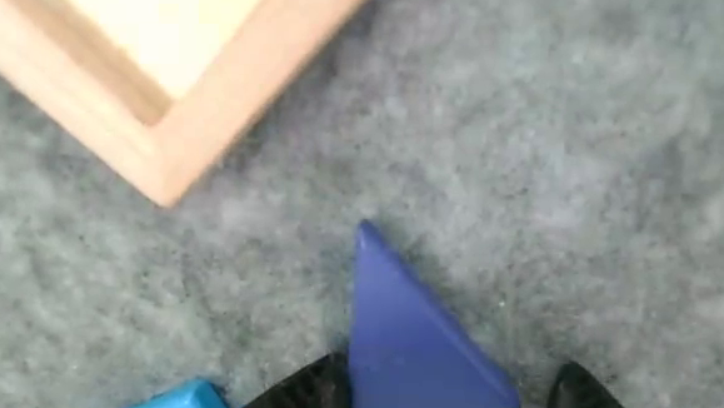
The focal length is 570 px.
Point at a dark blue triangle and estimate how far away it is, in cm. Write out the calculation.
Pixel: (404, 373)
Endpoints: (348, 368), (508, 376)
Apparent size = √((508 - 348)² + (376 - 368)²) = 160 px
Physical size ≈ 3.4 cm
Distance from the camera = focal length × physical size / apparent size = 570 × 3.4 / 160 = 12.1 cm
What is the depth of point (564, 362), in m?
0.120
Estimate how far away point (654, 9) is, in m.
0.091
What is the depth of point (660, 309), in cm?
11.4
